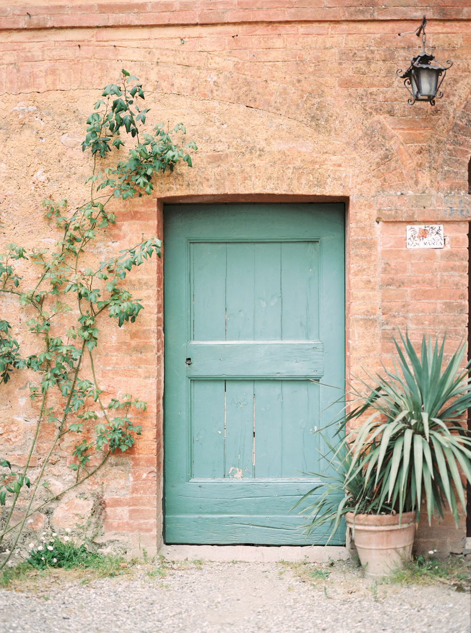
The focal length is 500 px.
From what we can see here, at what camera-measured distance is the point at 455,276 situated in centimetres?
295

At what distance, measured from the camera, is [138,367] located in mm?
3037

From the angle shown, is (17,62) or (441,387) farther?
(17,62)

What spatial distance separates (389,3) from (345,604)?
3.37 meters

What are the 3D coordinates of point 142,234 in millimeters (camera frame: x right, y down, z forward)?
(-562, -494, 3023)

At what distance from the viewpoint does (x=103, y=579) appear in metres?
2.82

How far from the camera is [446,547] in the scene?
293 cm

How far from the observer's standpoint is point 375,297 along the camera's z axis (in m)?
2.98

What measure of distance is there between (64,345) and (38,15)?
2024mm

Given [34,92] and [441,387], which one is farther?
[34,92]

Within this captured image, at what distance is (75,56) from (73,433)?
2.31 metres

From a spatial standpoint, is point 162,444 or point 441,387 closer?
point 441,387

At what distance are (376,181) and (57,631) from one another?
2.90 meters

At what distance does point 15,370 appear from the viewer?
3078mm

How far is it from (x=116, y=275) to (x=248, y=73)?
4.75 feet

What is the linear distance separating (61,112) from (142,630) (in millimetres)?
2891

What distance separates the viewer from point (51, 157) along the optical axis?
10.1 feet

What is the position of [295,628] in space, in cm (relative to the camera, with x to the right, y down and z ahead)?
(28, 147, 235)

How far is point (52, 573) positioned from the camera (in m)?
2.88

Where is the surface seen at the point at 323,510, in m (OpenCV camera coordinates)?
(0.56, 1.23, 3.15)

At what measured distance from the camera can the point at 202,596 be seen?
265 cm
